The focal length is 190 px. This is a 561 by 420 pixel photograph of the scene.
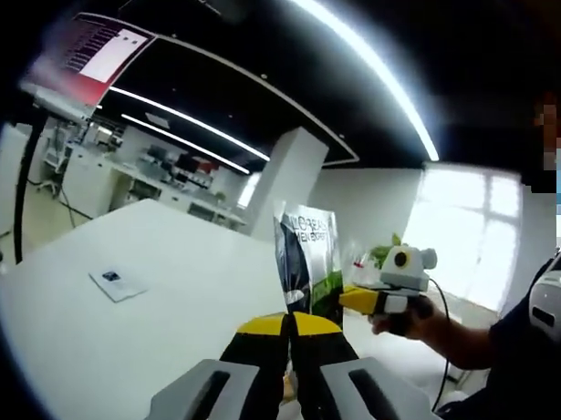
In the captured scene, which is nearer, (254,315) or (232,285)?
(254,315)

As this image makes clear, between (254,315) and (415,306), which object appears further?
(254,315)

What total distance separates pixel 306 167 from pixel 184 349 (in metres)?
3.208

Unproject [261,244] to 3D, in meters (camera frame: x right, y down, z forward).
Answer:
(-0.106, 0.191, 1.051)

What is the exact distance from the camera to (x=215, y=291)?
0.289 meters

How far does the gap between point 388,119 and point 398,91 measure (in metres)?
0.905

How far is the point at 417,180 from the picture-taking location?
244.6 centimetres

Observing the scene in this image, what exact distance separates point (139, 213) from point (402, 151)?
340.0cm

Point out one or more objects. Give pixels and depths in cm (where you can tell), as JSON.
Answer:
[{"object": "skincare pouch", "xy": [306, 254], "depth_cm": 14.0}, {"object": "white table", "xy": [122, 341]}, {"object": "small card", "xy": [118, 284]}]

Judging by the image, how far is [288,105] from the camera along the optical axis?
2.874 m

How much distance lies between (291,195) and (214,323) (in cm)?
295.3

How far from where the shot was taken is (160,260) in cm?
29.5

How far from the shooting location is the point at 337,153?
361.5 centimetres

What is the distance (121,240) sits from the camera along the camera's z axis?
0.883ft

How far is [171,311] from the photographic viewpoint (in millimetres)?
178

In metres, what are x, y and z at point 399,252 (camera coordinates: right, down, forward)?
(0.179, 0.062, 0.246)

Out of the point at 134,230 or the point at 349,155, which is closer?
the point at 134,230

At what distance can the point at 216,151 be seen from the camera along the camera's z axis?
205.65 inches
